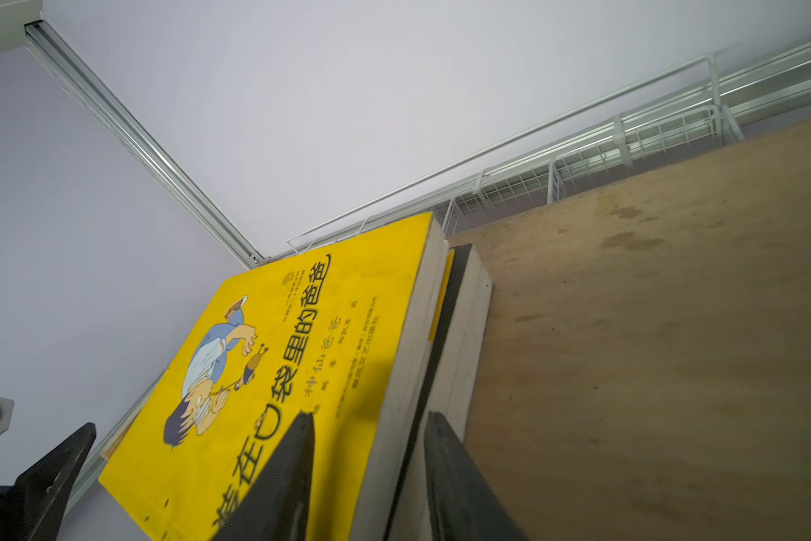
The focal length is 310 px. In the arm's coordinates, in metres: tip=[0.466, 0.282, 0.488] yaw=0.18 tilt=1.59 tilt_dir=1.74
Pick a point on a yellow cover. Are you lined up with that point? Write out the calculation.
Yellow cover: at (290, 345)
Going straight down, the gripper lands at: (366, 432)
Gap right in the picture: about -0.038 m
Gap up in the picture: about 0.054 m
Picture right, in the arm's axes = (cos(yaw), sin(yaw)) = (cos(0.18), sin(0.18)) = (0.984, 0.179)
Picture up, in the arm's axes = (-sin(yaw), cos(yaw)) = (-0.179, 0.984)
Move = gap right * picture right + gap up * picture up = -0.038 * (0.984, 0.179) + 0.054 * (-0.179, 0.984) = (-0.047, 0.046) m
Target = tip + move = (0.466, 0.282) + (-0.047, 0.046) = (0.419, 0.328) m
Distance to move = sqrt((-0.047)^2 + 0.046^2) = 0.066 m
Lined up (within 0.02 m)? 0.066 >= 0.02, so no
